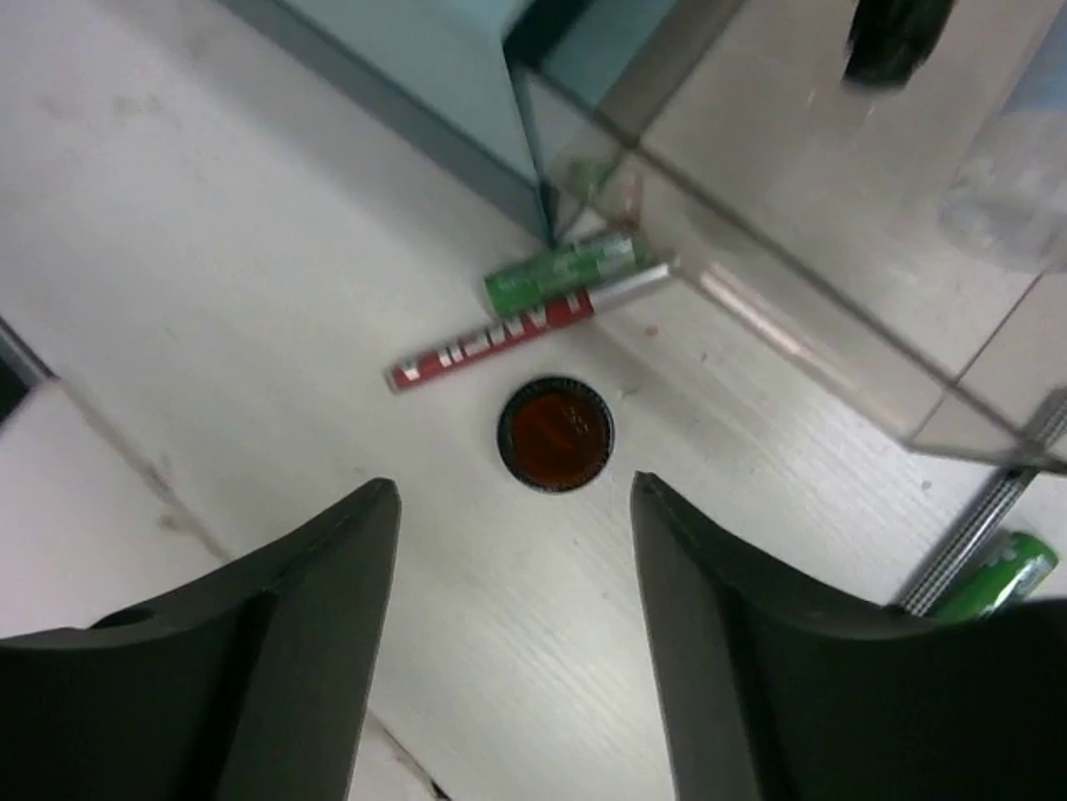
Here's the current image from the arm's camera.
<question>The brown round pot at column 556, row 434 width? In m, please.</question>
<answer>Looks like 0.048 metres.</answer>
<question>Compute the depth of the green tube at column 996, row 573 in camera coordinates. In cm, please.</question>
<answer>Roughly 25.2 centimetres from the viewpoint.</answer>
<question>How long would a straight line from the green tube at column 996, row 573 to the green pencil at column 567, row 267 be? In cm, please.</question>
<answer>About 20.7 centimetres, straight-line.</answer>
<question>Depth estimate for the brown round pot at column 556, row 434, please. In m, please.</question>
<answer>Around 0.269 metres.</answer>
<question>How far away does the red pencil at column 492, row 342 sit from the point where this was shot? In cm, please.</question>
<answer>Roughly 28.6 centimetres from the viewpoint.</answer>
